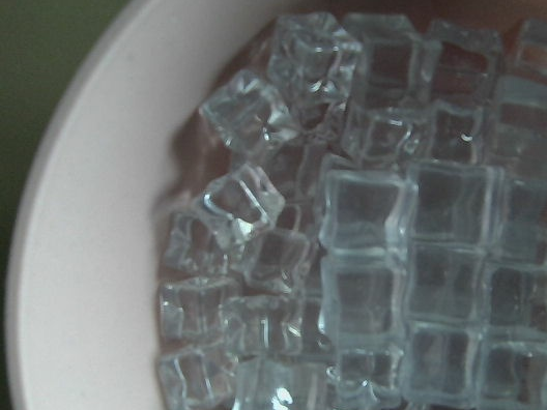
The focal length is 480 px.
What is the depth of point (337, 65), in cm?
13.6
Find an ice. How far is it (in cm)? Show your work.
Location: (190, 302)
Edges: (200, 276), (200, 338)
Span in pixels = 338 - 276 = 62 px
Actual span ~ 1.9 cm
Depth = focal length * actual span / span in pixels = 480 * 1.9 / 62 = 14.7 cm
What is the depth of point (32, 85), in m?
0.18
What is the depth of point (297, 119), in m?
0.14
